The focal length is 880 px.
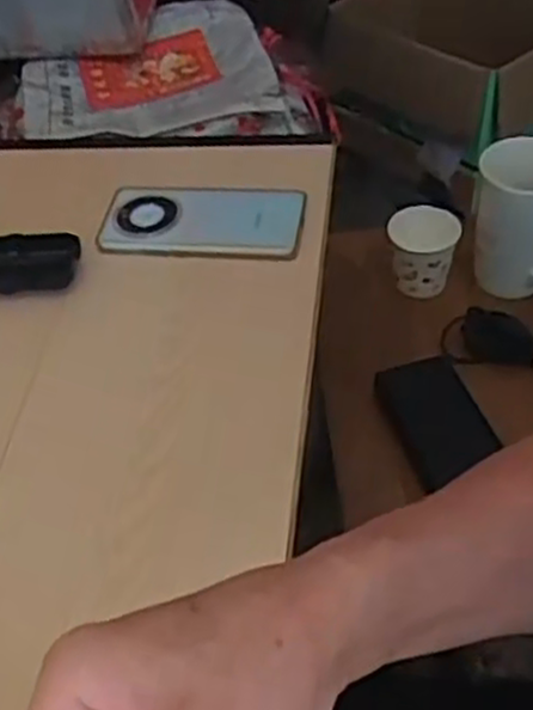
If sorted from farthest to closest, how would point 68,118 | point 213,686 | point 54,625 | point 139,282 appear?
point 68,118, point 139,282, point 54,625, point 213,686

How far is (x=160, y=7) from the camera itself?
1283 millimetres

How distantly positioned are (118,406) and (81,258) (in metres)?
0.150

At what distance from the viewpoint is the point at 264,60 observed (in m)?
1.157

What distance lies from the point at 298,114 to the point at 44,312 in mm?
662

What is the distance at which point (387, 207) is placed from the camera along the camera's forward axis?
1671mm

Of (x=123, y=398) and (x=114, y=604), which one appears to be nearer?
(x=114, y=604)

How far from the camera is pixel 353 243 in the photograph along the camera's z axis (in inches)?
38.95

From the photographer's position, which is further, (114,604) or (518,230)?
(518,230)

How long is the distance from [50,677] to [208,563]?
26.8 centimetres

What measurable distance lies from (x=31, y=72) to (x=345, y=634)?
109.2 cm

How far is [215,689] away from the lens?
0.257 metres

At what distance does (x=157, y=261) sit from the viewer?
27.25 inches

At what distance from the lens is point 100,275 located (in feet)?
2.232

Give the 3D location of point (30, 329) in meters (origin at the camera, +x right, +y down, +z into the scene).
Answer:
(-0.175, -0.019, 0.640)

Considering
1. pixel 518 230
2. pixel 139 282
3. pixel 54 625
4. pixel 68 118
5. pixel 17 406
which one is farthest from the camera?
pixel 68 118

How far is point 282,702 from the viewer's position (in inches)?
10.38

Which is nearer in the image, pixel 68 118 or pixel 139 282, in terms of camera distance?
pixel 139 282

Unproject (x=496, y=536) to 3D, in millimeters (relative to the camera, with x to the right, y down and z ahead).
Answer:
(84, 66, 333)

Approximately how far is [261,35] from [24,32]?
1.084 feet

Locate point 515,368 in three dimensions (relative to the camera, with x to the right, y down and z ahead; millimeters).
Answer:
(238, 12, 867)

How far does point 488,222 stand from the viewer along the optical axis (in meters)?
0.864

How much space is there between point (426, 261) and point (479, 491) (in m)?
0.574
